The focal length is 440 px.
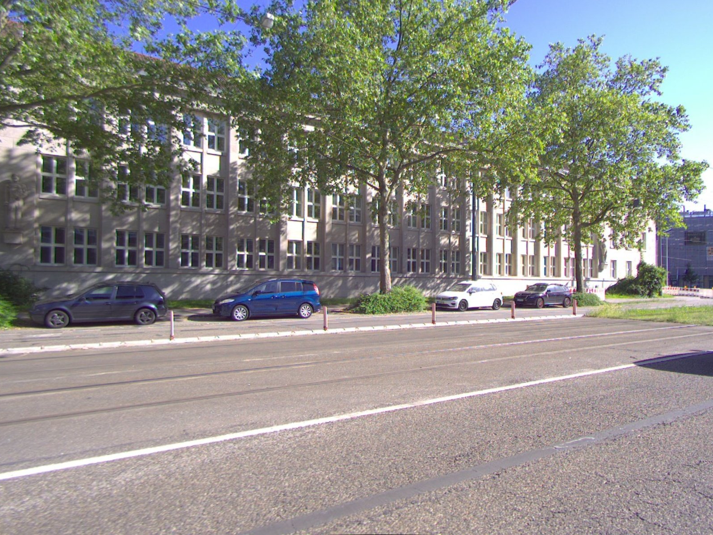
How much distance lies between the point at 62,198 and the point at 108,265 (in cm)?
393

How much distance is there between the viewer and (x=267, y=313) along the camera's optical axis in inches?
713

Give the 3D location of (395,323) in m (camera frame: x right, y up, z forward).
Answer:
(1.44, -1.93, 15.88)

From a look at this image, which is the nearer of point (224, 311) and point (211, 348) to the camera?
point (211, 348)

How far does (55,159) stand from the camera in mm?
24884

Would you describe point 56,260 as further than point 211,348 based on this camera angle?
Yes

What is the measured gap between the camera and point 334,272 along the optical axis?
3117 centimetres

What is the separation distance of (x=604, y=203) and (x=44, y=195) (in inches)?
1374

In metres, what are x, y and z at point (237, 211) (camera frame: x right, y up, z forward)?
(-7.56, 3.44, 28.50)

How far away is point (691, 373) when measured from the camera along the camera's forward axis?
7026 millimetres

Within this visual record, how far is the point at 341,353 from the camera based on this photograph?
9.25m

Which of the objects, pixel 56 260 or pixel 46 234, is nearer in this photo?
pixel 56 260

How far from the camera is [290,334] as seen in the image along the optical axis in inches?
479

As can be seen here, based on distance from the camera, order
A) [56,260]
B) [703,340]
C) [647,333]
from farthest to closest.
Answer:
[56,260]
[647,333]
[703,340]

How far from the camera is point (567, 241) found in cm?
3728

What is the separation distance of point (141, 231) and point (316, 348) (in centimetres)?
1996

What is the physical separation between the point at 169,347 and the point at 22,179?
18.6m

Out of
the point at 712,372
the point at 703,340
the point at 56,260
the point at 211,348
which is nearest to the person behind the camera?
the point at 712,372

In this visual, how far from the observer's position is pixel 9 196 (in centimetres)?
2227

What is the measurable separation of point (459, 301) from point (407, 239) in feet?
40.3

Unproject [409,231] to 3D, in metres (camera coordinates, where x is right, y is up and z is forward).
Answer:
(4.28, 2.81, 35.00)

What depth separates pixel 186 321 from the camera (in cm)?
1704

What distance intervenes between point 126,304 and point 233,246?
41.3 ft
